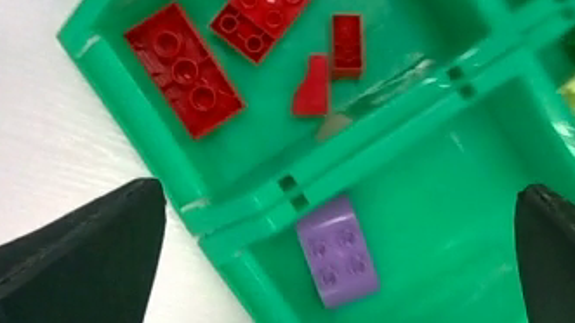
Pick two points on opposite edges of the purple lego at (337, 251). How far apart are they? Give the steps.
True size: about 3.2 cm
Endpoints: (307, 262), (366, 241)
Size in the image = sqrt((366 - 307)^2 + (262 - 241)^2) = 63 px
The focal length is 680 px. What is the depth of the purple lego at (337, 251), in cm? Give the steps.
Distance = focal length * true size / size in the image = 680 * 3.2 / 63 = 34.5 cm
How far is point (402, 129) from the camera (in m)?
0.299
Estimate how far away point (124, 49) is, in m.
0.328
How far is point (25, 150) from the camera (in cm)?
35.2
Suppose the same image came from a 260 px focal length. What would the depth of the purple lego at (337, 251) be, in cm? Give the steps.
Distance = focal length * true size / size in the image = 260 * 3.2 / 63 = 13.2 cm
